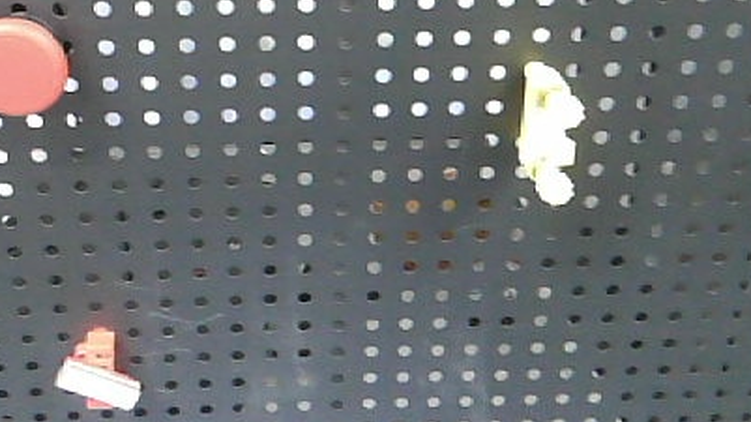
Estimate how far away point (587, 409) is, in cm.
46.1
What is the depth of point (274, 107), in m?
0.379
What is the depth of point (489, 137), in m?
0.390
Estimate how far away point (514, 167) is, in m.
0.397
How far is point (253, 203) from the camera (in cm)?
40.1
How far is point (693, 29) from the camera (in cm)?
37.6
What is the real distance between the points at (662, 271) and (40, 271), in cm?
28.3
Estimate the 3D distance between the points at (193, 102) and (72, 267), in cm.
9.7
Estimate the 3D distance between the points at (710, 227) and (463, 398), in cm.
14.1
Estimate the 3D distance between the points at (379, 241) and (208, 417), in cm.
12.8
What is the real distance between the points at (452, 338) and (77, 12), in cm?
22.8
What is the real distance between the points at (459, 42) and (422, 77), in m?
0.021
